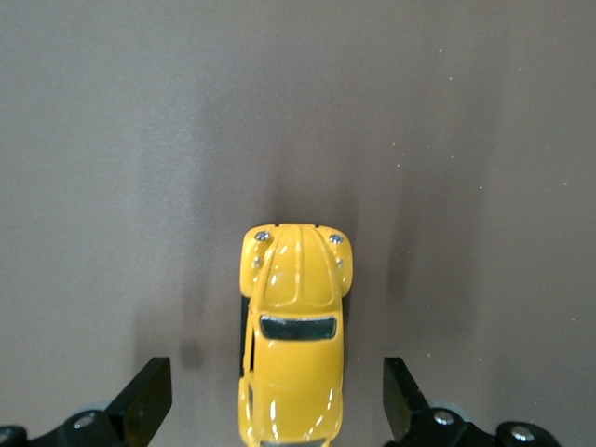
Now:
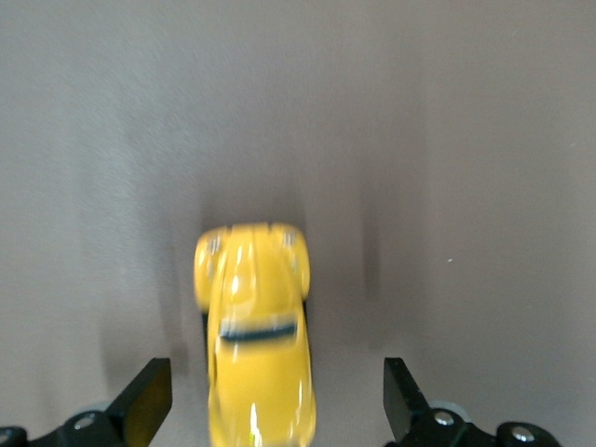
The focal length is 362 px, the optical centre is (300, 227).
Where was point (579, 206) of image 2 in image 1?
[353, 425]
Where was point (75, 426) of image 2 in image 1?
on the gripper
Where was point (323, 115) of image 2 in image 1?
[60, 306]
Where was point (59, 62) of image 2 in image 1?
out of view
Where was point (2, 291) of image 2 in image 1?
out of view
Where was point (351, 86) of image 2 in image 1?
[95, 281]
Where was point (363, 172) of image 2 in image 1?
[99, 367]
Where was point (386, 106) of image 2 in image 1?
[132, 304]
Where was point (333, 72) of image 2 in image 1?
[77, 266]
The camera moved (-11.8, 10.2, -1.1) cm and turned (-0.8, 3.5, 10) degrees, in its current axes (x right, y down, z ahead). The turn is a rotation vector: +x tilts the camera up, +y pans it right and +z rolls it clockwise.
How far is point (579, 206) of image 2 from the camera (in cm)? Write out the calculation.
In image 1: (353, 425)
Lens distortion: small
Corrected for the turn = (353, 425) rotated by (0.8, -3.5, -10) degrees = (363, 407)
Parallax in x = 363 − 579 = -216 px
Pixels from centre = 363 − 300 = 63 px
Depth = (focal length × move right − pixels from centre × move ahead) / parallax = (362 × (-11.8) − 63 × (-1.1)) / (-216) = (-4271.6 − (-69.3)) / (-216) = -4202.3 / (-216) = 19.5 cm
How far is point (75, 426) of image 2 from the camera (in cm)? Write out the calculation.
In image 1: it moves with the camera, so can't triangulate
Estimated depth ≈ 10.1 cm
